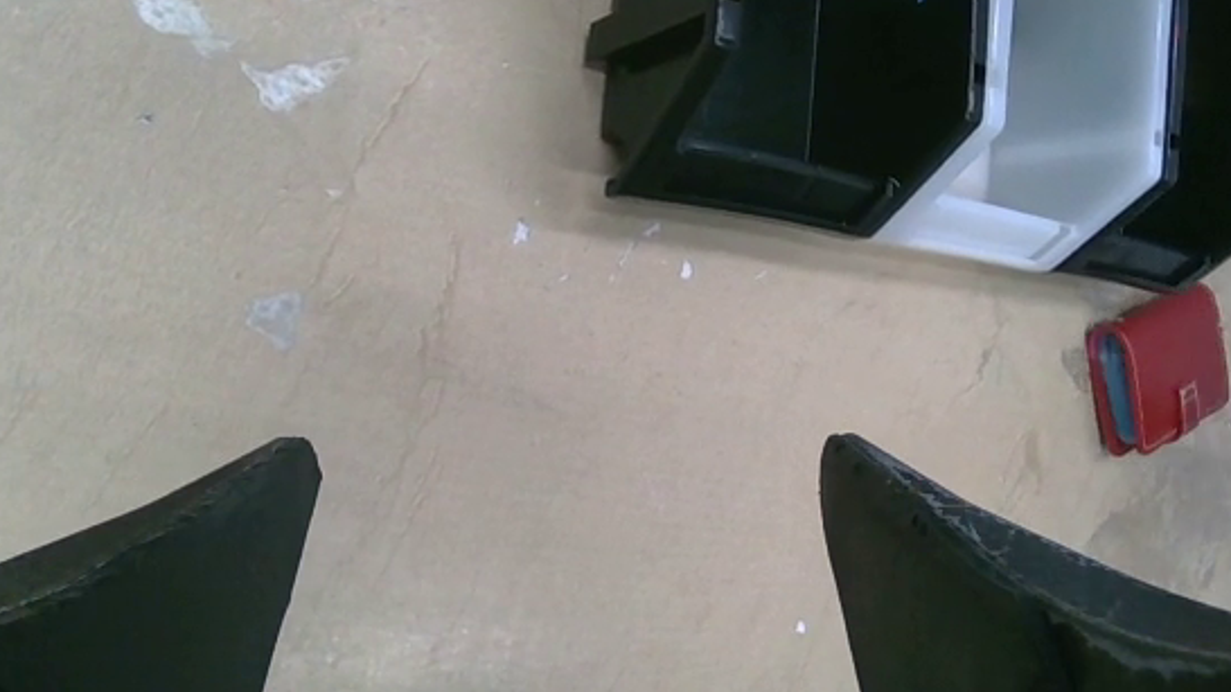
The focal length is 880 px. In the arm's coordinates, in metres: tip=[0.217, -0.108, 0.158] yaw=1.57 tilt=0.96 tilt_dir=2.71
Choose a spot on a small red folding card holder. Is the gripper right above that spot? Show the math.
Small red folding card holder: pixel (1155, 361)
Where the gripper would land: (340, 390)
Error right in the image ~ 0.431 m
Error up in the image ~ -0.001 m
Image right, in the arm's axes = (cos(yaw), sin(yaw)) = (cos(1.57), sin(1.57)) = (0.001, 1.000)
Image up, in the arm's axes = (-sin(yaw), cos(yaw)) = (-1.000, 0.001)
Move = error right * image right + error up * image up = 0.431 * (0.001, 1.000) + (-0.001) * (-1.000, 0.001) = (0.001, 0.431) m
Target = tip + move = (0.217, -0.108) + (0.001, 0.431) = (0.218, 0.323) m
Length of the move = sqrt(0.001**2 + 0.431**2) = 0.431 m
Lined up (within 0.02 m)? 0.431 >= 0.02, so no
